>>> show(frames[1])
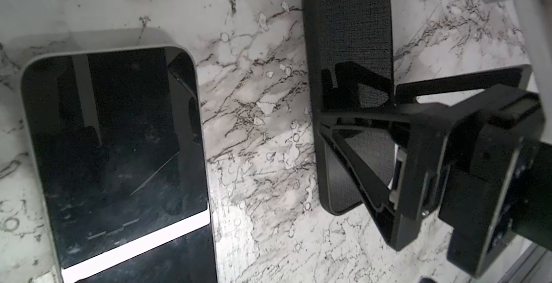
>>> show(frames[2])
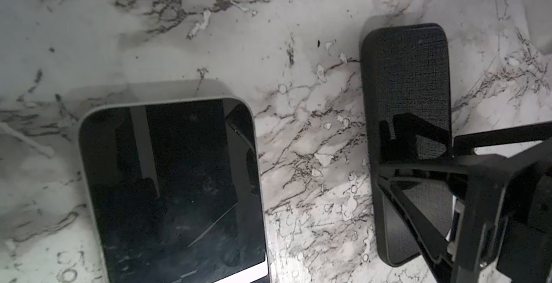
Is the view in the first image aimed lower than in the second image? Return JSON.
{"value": "yes"}
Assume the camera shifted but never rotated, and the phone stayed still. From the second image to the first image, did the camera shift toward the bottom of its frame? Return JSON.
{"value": "yes"}
